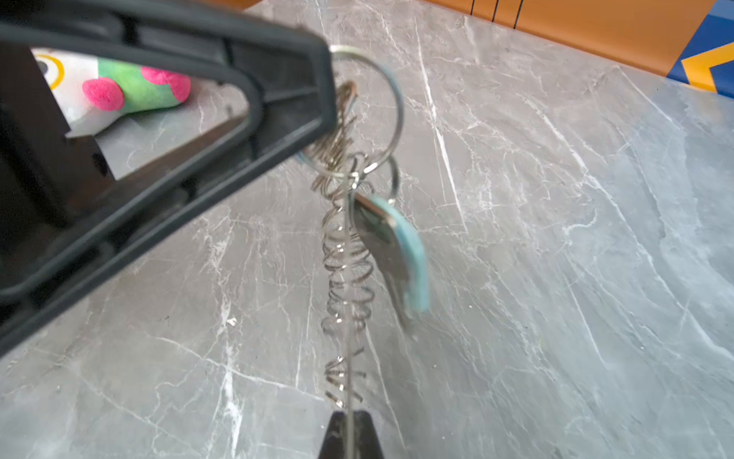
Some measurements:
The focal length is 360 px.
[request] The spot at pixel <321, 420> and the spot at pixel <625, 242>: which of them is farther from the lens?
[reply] the spot at pixel <625, 242>
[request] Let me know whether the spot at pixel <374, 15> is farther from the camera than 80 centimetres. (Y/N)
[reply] N
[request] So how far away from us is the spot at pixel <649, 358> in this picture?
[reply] ~25.1 centimetres
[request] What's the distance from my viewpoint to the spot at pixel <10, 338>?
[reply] ~5.8 centimetres
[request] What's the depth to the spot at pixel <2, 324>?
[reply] ~5.8 centimetres
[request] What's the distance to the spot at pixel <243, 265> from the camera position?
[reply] ~30.0 centimetres
